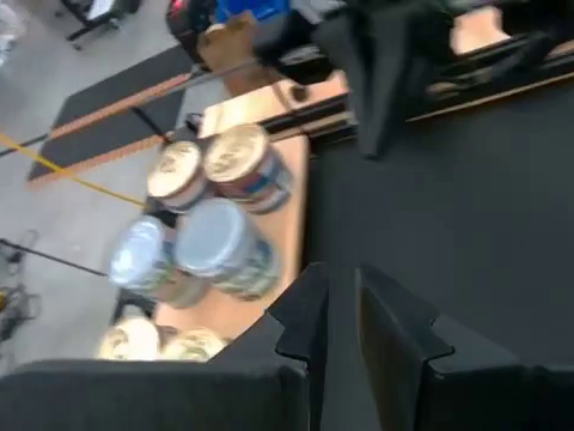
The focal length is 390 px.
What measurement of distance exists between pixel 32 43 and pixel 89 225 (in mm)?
3760

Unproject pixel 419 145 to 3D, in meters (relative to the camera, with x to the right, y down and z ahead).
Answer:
(0.176, -0.093, 0.509)

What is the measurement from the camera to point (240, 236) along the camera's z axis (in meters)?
0.382

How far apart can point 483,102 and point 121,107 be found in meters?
2.830

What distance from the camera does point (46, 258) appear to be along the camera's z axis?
2.290 m

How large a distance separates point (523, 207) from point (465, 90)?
0.589 feet

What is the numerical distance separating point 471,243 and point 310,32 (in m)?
0.290

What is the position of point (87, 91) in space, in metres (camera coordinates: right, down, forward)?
(-1.641, -1.023, 3.260)

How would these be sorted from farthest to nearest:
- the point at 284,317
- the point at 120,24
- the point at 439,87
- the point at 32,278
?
the point at 120,24 > the point at 32,278 > the point at 439,87 > the point at 284,317

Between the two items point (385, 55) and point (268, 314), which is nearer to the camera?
point (268, 314)

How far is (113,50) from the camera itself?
346.0 centimetres

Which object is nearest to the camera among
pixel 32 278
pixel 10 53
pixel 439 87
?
pixel 439 87

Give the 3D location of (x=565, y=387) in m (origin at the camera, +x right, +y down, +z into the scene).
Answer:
(0.025, 0.015, 0.033)

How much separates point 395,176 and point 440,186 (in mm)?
61

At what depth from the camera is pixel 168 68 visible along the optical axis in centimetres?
280.6

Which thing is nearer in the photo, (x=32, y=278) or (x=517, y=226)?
(x=517, y=226)

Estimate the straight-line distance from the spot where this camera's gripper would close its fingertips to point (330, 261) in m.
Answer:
0.380

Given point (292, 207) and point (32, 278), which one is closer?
point (292, 207)

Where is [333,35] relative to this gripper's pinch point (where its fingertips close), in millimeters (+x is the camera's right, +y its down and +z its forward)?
(12, -125, 116)

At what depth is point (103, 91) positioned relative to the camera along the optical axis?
10.239 feet

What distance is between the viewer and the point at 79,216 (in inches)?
92.52

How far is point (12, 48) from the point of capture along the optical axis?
5.009 metres

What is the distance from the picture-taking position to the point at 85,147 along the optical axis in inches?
109.22

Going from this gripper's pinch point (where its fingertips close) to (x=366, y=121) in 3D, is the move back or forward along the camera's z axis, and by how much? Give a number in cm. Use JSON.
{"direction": "forward", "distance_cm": 10.3}

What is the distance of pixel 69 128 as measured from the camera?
120.54 inches

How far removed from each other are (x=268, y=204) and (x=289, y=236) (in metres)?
0.049

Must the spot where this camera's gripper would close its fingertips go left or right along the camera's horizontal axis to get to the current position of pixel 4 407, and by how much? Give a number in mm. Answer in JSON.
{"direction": "left", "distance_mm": 41}
